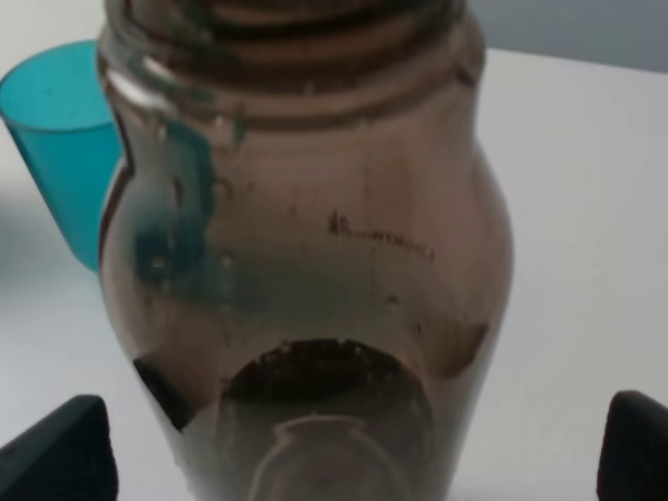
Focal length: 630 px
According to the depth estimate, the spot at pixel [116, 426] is 256 millimetres from the camera.
